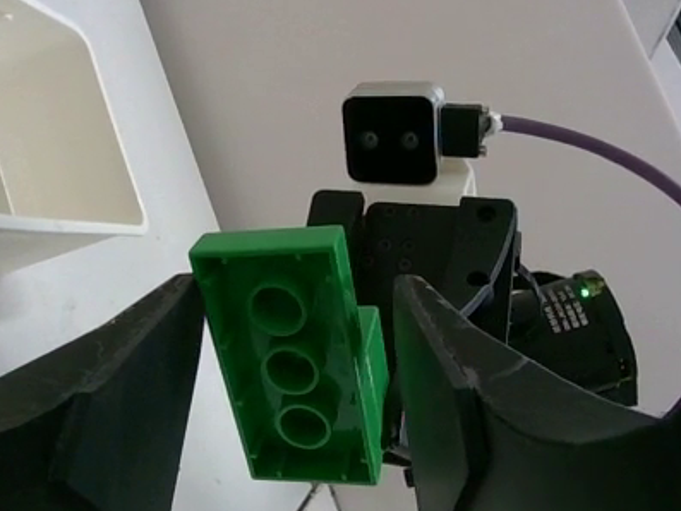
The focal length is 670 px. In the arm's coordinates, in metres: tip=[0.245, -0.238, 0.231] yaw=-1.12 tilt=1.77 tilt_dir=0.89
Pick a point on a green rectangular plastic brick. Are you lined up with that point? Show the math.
Green rectangular plastic brick: pixel (301, 350)
Spot straight below the gripper: left of the picture
Error right in the picture ≈ 0.008 m
Error up in the picture ≈ -0.012 m
Picture right, in the arm's axes = (cos(yaw), sin(yaw)) = (cos(-1.12), sin(-1.12)) = (0.436, -0.900)
Picture up, in the arm's axes = (-sin(yaw), cos(yaw)) = (0.900, 0.436)
Move = error right × picture right + error up × picture up = 0.008 × (0.436, -0.900) + (-0.012) × (0.900, 0.436) = (-0.007, -0.012) m
Goal = tip + move = (0.245, -0.238) + (-0.007, -0.012) = (0.238, -0.250) m
Length of the move = √((-0.007)² + (-0.012)²) = 0.014 m
Lined up (within 0.02 m)? 0.014 < 0.02, so yes
